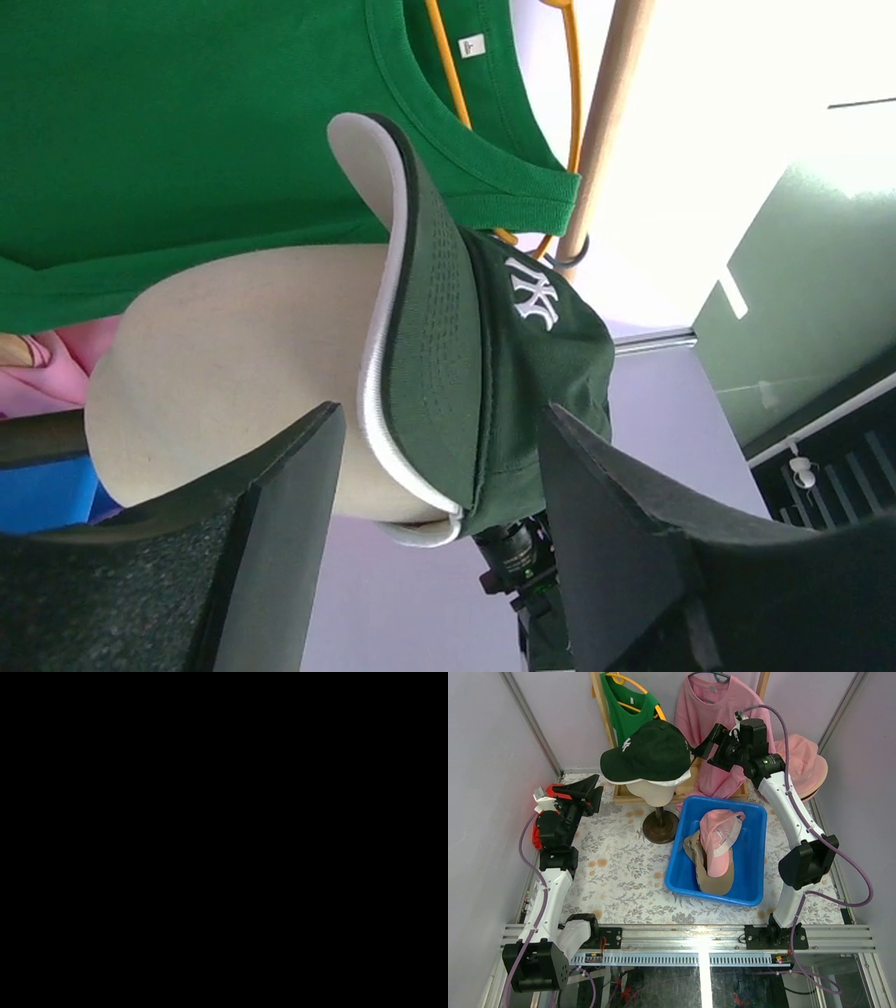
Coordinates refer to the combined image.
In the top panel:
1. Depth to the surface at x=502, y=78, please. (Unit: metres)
It's 0.358 m away.
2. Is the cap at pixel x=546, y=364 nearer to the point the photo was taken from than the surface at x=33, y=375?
Yes
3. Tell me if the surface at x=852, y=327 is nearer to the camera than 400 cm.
Yes
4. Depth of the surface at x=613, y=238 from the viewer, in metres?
Estimated at 0.873 m.
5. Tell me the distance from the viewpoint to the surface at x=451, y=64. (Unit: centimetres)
I'd estimate 34.1 cm.
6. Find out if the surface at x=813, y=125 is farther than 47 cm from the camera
Yes
